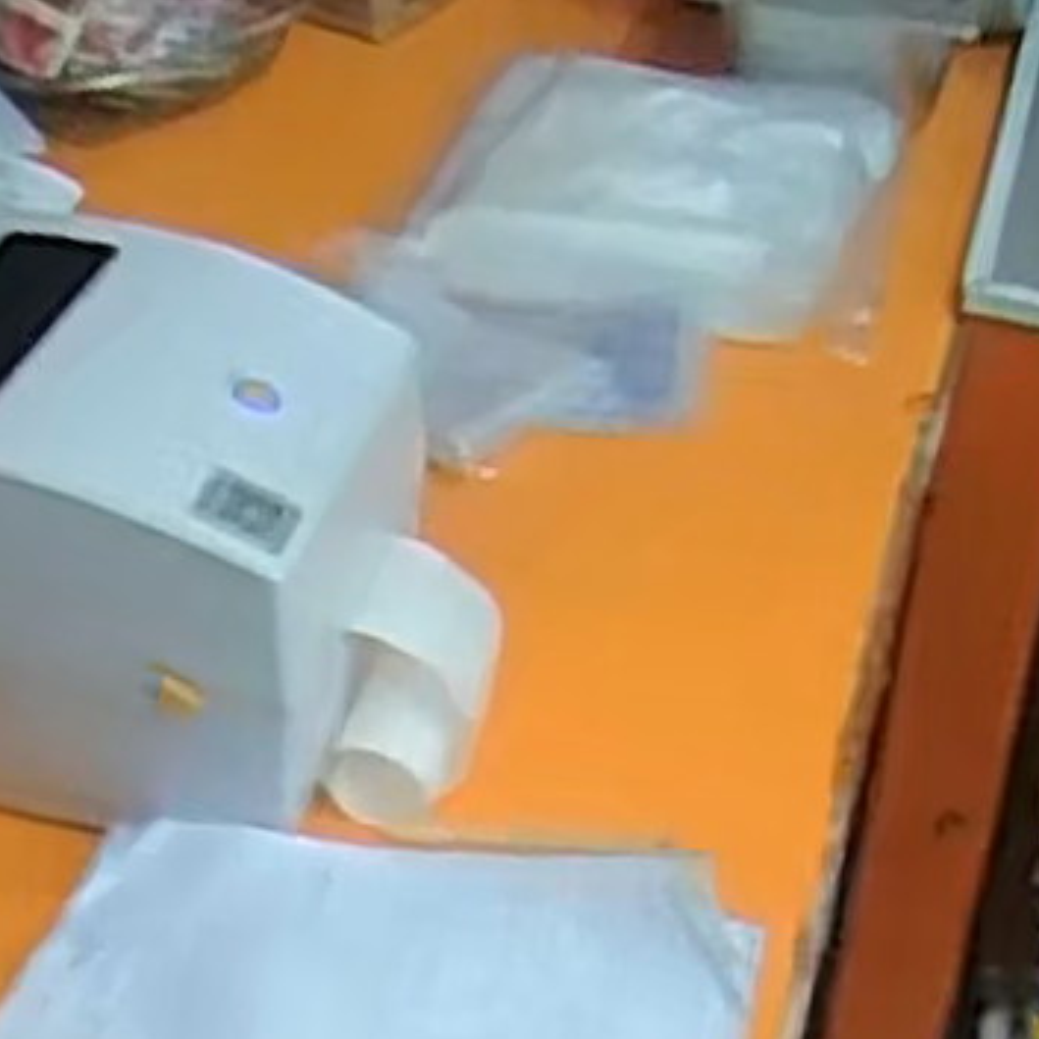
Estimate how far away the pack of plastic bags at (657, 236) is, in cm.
114.7
